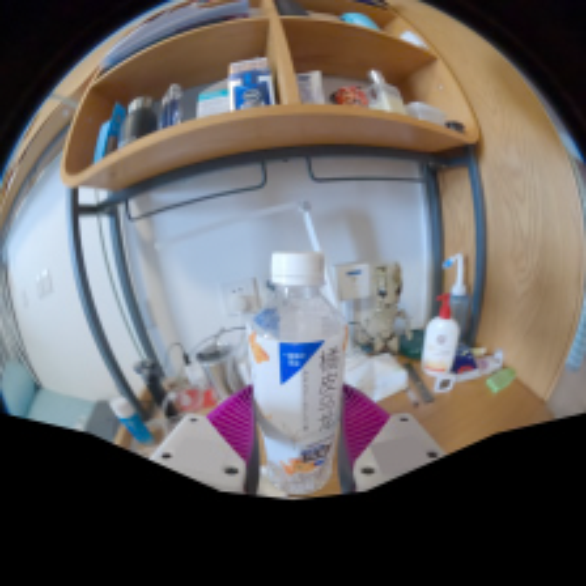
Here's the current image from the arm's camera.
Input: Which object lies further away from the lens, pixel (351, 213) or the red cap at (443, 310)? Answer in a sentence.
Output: Of pixel (351, 213) and the red cap at (443, 310), the one farther from the camera is pixel (351, 213).
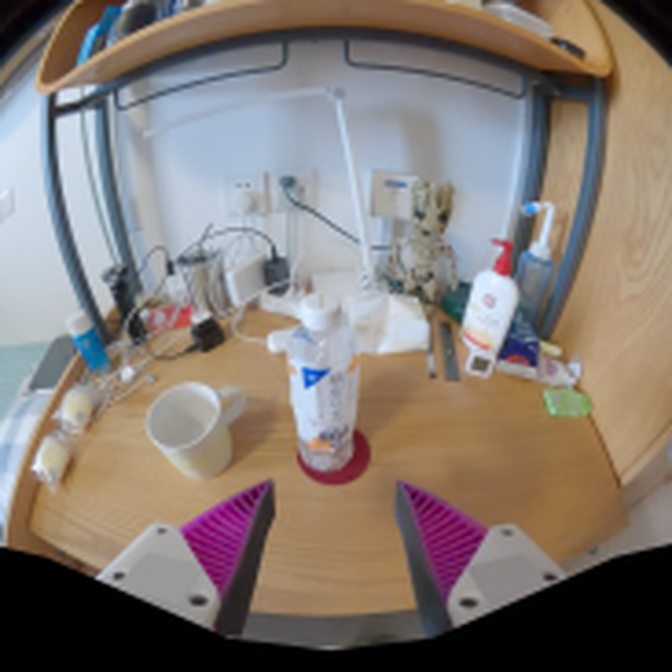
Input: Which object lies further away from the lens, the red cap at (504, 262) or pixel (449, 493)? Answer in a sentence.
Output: Of the red cap at (504, 262) and pixel (449, 493), the one farther from the camera is the red cap at (504, 262).
